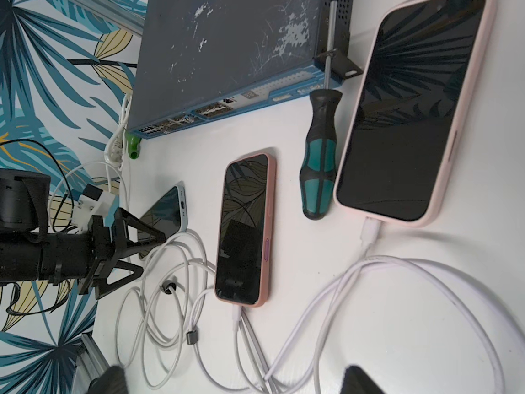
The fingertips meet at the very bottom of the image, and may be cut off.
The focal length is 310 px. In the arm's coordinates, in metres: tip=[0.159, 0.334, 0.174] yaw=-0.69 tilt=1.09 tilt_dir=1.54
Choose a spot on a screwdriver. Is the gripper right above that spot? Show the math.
Screwdriver: pixel (319, 161)
Spot straight below the gripper: (429, 347)
Error right in the image ~ -0.047 m
Error up in the image ~ 0.128 m
Image right, in the arm's axes = (cos(yaw), sin(yaw)) = (cos(-0.69), sin(-0.69)) = (0.771, -0.637)
Image up, in the arm's axes = (-sin(yaw), cos(yaw)) = (0.637, 0.771)
Move = error right * image right + error up * image up = -0.047 * (0.771, -0.637) + 0.128 * (0.637, 0.771) = (0.045, 0.129) m
New position = tip + move = (0.159, 0.334) + (0.045, 0.129) = (0.204, 0.463) m
Length of the move = sqrt(0.045**2 + 0.129**2) = 0.137 m
Lined up (within 0.02 m)? 0.137 >= 0.02, so no
